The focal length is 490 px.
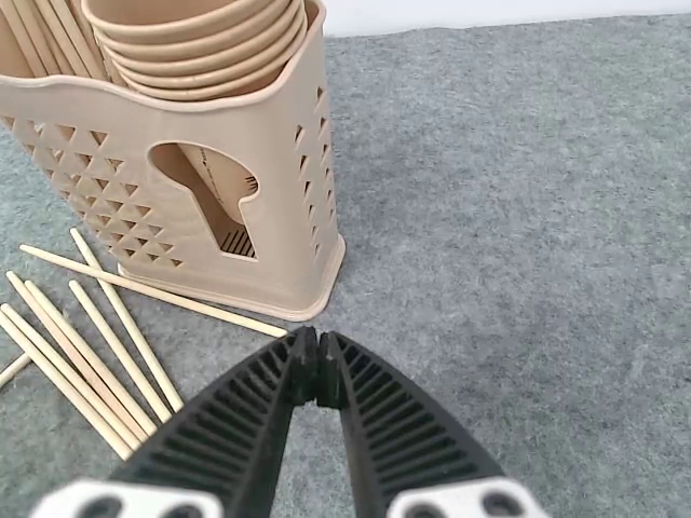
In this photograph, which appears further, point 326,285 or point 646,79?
point 646,79

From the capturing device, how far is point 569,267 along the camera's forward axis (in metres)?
0.31

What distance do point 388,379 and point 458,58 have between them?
0.41m

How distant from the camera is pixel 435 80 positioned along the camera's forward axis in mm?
430

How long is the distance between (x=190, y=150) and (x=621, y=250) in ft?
0.87

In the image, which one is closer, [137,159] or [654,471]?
[137,159]

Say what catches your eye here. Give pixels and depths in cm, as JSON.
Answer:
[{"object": "basket", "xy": [271, 194], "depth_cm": 20.8}]

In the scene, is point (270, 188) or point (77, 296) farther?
point (77, 296)

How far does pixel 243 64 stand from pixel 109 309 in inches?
8.11

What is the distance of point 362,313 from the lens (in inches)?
11.61

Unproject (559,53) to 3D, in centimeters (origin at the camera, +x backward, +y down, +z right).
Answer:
(-44.6, -18.8, 18.5)

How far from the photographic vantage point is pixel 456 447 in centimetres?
8.9

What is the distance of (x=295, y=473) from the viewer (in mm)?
243

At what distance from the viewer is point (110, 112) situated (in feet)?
0.62

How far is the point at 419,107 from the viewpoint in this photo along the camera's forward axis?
1.342 feet

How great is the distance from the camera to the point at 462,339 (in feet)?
0.93

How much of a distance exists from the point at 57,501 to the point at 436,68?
0.44 m

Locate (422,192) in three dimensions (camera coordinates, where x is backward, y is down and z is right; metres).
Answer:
(-0.351, -0.048, 0.048)
